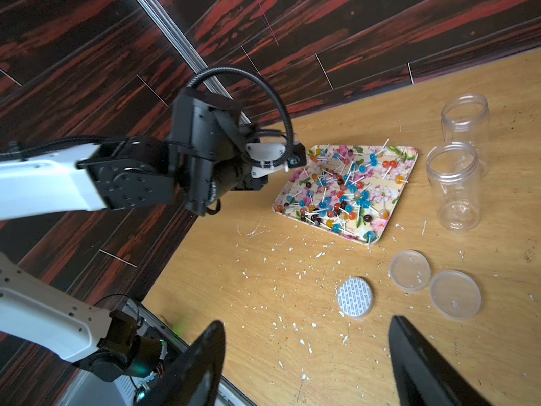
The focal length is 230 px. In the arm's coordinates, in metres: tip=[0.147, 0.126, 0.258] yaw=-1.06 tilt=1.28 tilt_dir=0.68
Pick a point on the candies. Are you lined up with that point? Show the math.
Candies: pixel (343, 193)
Going straight down, the gripper lands at: (418, 398)
Error right in the picture ≈ -0.045 m
Error up in the picture ≈ 0.317 m
Picture right, in the arm's axes = (cos(yaw), sin(yaw)) = (cos(-1.06), sin(-1.06)) = (0.489, -0.872)
Picture up, in the arm's axes = (-sin(yaw), cos(yaw)) = (0.872, 0.489)
Move = error right · picture right + error up · picture up = -0.045 · (0.489, -0.872) + 0.317 · (0.872, 0.489) = (0.254, 0.194) m
New position = tip + move = (0.147, 0.126) + (0.254, 0.194) = (0.401, 0.320) m
Length of the move = √(0.254² + 0.194²) = 0.320 m
Lined up (within 0.02 m)? 0.320 ≥ 0.02, so no
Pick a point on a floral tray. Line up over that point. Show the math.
Floral tray: pixel (409, 155)
Going straight down, the gripper lands at: (418, 398)
Error right in the picture ≈ 0.100 m (as if seen from straight overhead; perspective puts the point's pixel left of the landing spot)
Error up in the picture ≈ 0.346 m
Picture right, in the arm's axes = (cos(yaw), sin(yaw)) = (cos(-1.06), sin(-1.06)) = (0.489, -0.872)
Picture up, in the arm's axes = (-sin(yaw), cos(yaw)) = (0.872, 0.489)
Move = error right · picture right + error up · picture up = 0.100 · (0.489, -0.872) + 0.346 · (0.872, 0.489) = (0.351, 0.082) m
New position = tip + move = (0.147, 0.126) + (0.351, 0.082) = (0.498, 0.208) m
Length of the move = √(0.351² + 0.082²) = 0.360 m
Already lined up (within 0.02 m)? 0.360 ≥ 0.02, so no
